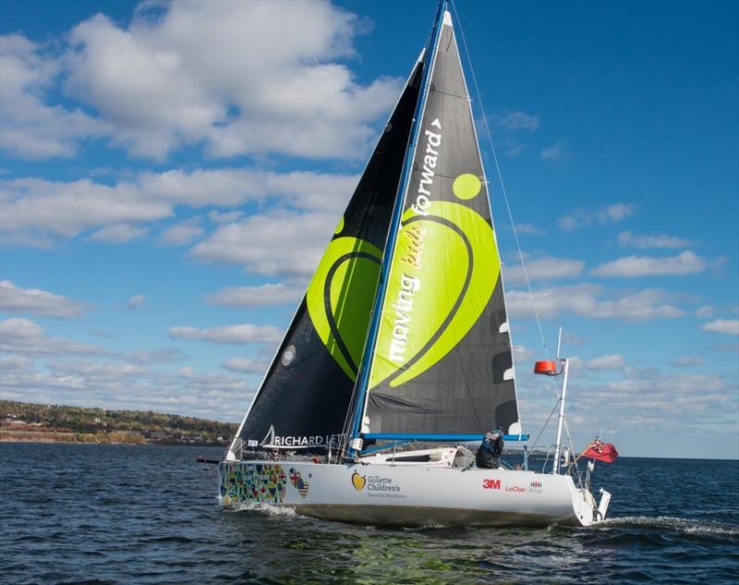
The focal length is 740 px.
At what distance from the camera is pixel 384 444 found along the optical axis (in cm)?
1964

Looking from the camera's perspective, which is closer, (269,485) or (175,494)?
(269,485)

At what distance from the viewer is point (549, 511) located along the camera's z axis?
56.2 feet

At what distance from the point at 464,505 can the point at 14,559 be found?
9560 millimetres

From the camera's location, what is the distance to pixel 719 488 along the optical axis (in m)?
50.1

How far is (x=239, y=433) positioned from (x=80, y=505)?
22.8 ft

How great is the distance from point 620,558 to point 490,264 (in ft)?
27.4

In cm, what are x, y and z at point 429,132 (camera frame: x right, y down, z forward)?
(167, -449, 2088)

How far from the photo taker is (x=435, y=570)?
539 inches

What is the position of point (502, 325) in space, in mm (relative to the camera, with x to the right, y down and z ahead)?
(3661, 912, 20375)

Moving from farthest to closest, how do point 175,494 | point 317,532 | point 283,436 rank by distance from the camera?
point 175,494, point 283,436, point 317,532

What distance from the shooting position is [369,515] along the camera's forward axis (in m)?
17.9

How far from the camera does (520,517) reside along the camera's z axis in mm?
17266

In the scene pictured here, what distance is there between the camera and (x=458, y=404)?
19812mm

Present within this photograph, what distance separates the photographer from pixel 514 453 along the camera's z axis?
61.7 ft

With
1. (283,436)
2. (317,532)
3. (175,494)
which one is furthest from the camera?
(175,494)

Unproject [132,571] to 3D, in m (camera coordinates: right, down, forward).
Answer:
(-4.39, 5.17, 13.77)

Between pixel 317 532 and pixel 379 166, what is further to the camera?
pixel 379 166

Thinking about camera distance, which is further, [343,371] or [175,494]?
[175,494]

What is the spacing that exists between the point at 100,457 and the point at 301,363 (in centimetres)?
6606

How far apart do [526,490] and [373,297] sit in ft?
24.3

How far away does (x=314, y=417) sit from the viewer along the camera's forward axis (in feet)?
68.3

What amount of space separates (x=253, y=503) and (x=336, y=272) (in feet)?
22.9
